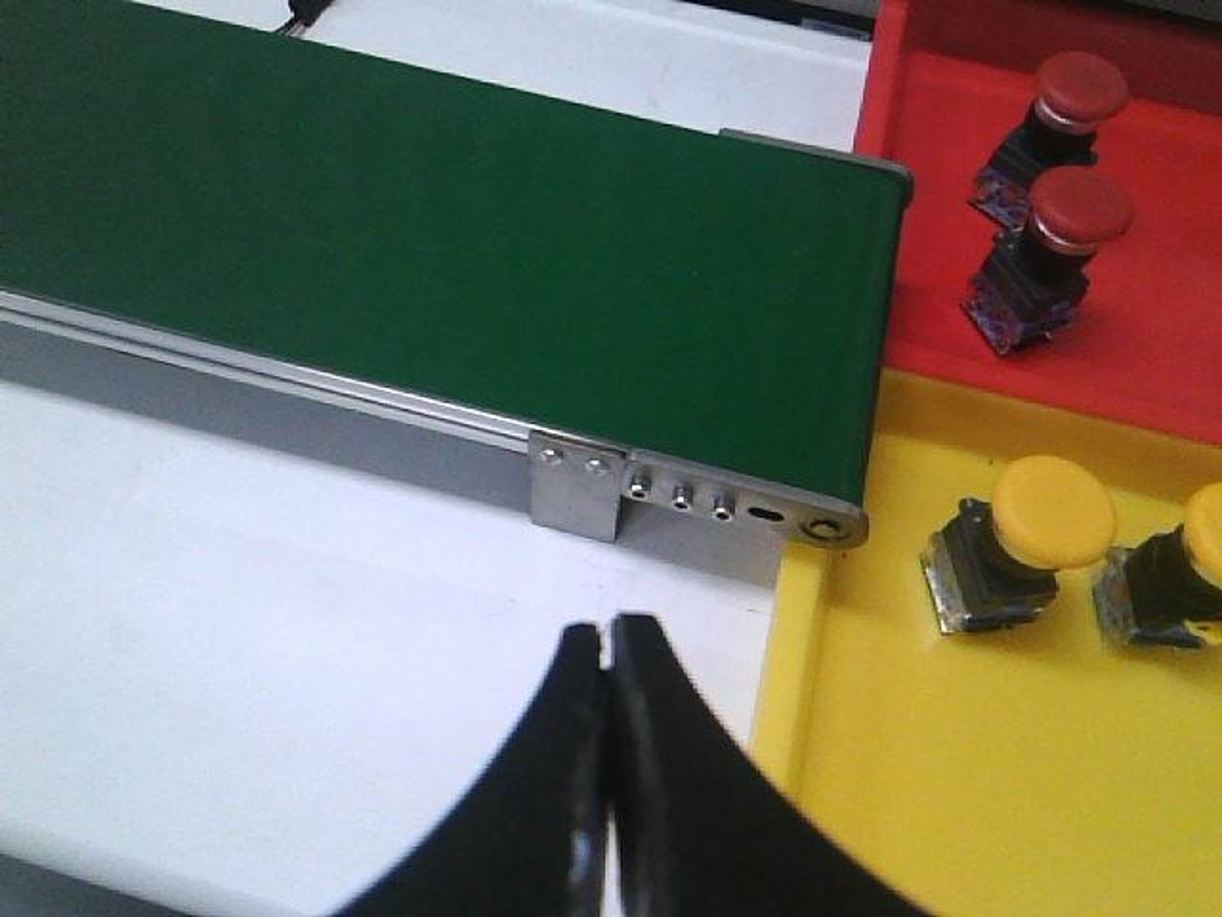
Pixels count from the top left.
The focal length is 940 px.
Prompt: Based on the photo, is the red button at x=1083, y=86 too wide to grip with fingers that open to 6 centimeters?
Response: No.

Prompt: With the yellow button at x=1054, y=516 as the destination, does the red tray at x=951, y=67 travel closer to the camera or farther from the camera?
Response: Closer.

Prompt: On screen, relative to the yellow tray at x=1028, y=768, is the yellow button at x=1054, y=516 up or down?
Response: Up.

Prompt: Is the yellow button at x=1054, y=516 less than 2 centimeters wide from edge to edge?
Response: No.

